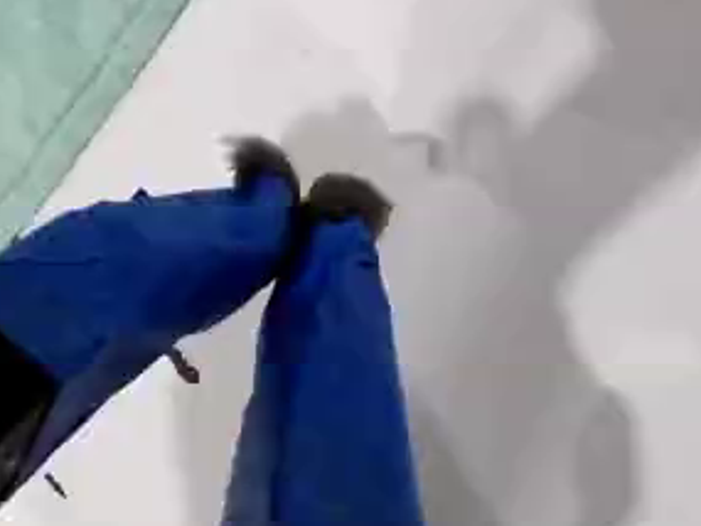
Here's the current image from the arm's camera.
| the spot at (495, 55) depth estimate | 7.1 inches |
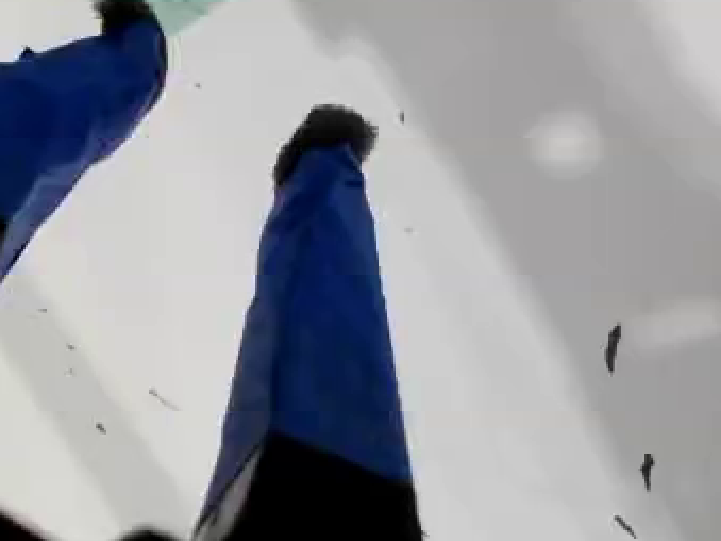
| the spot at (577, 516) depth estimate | 10.1 inches |
